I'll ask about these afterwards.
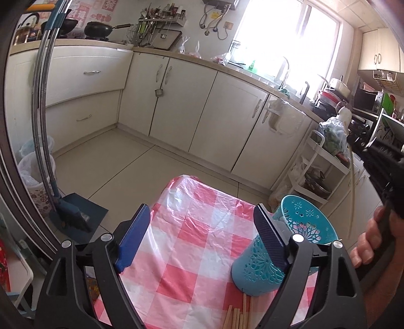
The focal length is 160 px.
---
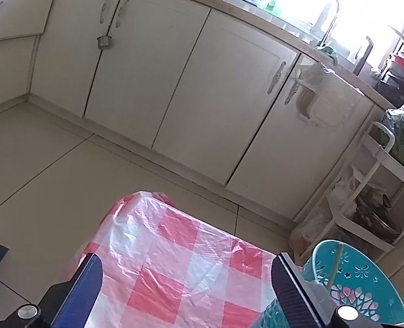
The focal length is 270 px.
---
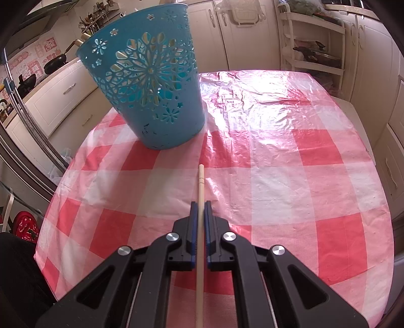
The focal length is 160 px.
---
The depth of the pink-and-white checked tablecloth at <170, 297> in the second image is 0.273 meters.
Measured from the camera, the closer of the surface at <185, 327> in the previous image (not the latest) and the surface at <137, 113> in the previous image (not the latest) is the surface at <185, 327> in the previous image (not the latest).
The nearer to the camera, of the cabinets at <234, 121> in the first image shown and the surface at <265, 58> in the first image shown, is the cabinets at <234, 121> in the first image shown.
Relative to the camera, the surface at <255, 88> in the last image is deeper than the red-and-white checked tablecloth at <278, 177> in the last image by 0.105 meters.
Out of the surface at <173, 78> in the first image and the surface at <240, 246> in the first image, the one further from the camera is the surface at <173, 78> in the first image.
